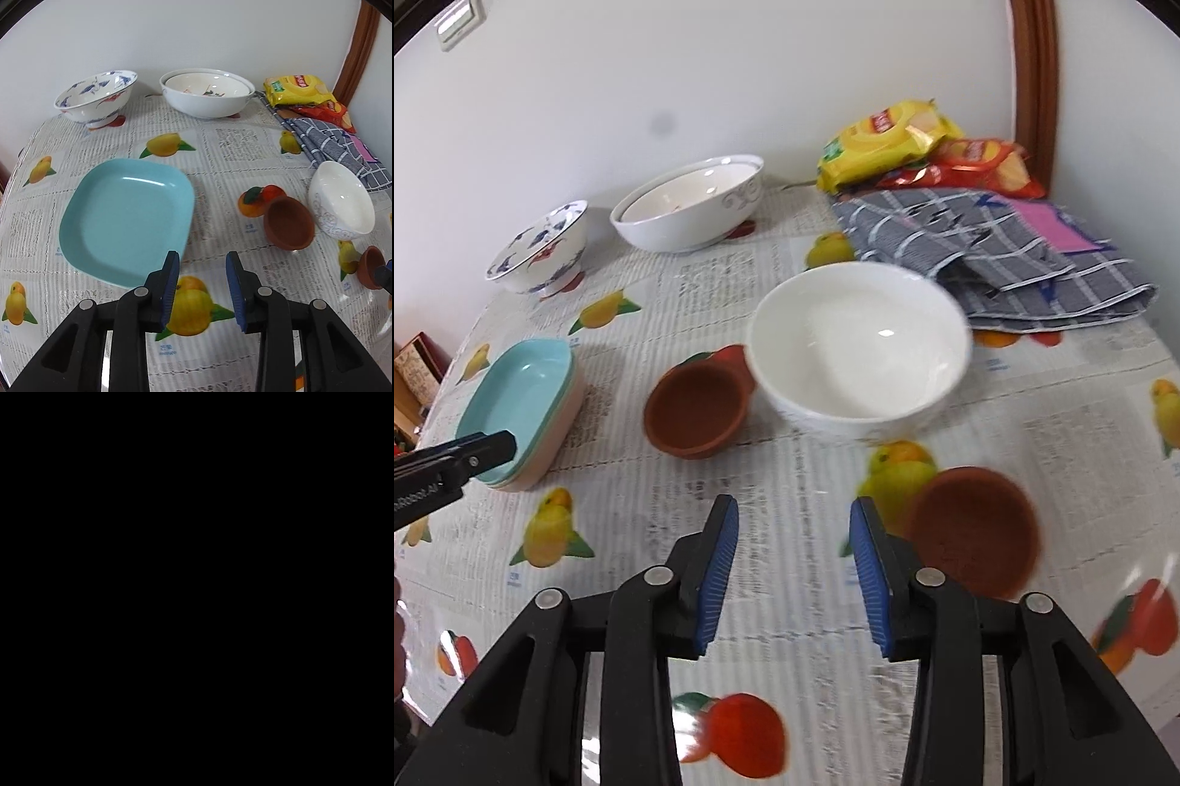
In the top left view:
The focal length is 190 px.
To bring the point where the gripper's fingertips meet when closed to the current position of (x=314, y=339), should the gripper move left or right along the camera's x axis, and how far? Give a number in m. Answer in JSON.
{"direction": "right", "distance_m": 0.041}

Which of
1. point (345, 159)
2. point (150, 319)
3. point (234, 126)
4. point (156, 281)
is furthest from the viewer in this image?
point (234, 126)

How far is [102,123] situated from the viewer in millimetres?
324

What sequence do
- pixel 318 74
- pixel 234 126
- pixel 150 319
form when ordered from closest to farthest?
pixel 150 319 → pixel 234 126 → pixel 318 74

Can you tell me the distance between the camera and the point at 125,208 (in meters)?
0.210

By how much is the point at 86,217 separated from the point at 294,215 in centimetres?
25.8

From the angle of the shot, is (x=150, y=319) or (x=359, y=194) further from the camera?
(x=359, y=194)

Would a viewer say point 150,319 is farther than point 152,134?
No

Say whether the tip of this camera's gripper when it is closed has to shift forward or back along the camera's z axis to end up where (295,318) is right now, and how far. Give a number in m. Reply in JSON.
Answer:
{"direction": "back", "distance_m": 0.069}

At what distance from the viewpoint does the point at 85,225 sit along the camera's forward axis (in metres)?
0.191

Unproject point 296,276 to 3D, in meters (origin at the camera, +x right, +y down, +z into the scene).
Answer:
(0.121, 0.096, 0.185)

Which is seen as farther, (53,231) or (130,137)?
(130,137)

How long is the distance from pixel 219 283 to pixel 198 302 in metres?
0.031

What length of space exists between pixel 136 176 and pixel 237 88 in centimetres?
31.8

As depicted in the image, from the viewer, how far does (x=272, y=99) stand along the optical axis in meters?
0.380

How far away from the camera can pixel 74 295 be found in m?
0.156

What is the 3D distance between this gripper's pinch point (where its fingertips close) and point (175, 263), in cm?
3.0

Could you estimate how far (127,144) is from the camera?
0.295 metres

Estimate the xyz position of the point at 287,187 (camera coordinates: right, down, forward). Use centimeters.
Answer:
(14.0, -1.5, 26.4)

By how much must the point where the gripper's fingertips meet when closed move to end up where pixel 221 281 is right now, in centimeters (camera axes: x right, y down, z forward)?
(2.3, 4.7, 5.4)

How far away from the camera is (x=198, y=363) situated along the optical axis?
127 millimetres

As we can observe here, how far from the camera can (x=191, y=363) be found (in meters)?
0.127

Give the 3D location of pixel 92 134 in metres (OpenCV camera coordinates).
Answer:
(-0.203, -0.124, 0.314)

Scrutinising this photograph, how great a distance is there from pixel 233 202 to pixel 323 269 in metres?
0.158

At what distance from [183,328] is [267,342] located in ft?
0.453

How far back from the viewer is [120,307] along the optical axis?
6.3cm

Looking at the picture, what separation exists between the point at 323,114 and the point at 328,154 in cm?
20.7
